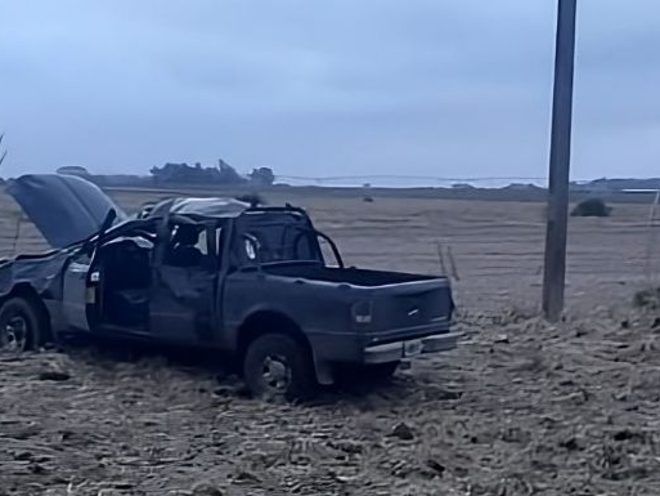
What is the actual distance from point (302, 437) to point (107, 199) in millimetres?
6347

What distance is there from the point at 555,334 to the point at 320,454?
25.0 ft

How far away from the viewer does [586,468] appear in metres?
10.1

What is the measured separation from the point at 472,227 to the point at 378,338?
3693 centimetres

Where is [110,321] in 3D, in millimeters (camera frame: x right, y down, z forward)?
(-2127, 709, 14341)

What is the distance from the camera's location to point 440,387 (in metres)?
13.8

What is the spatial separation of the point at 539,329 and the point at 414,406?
5541 millimetres

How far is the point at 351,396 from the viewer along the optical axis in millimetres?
13243

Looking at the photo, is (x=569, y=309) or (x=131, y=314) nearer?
(x=131, y=314)

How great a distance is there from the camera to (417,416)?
40.5ft

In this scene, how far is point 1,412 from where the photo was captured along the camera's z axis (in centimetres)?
1180

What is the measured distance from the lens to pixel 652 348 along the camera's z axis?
1624cm

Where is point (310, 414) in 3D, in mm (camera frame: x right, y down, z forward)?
(-160, 1374, 12288)

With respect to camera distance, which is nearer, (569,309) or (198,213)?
(198,213)

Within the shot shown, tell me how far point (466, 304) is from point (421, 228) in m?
25.0

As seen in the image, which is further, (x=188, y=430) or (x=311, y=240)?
(x=311, y=240)

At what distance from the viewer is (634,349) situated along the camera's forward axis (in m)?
16.2

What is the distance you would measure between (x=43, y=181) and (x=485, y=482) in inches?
320

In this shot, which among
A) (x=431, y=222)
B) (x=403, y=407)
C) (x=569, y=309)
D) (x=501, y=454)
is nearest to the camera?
(x=501, y=454)

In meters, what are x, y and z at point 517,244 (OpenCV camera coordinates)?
(4.99, -0.10, 39.50)

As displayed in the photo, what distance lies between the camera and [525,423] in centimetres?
1198

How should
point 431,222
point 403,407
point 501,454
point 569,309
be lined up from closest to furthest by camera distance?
point 501,454 → point 403,407 → point 569,309 → point 431,222

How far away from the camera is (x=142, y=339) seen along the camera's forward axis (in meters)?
14.1
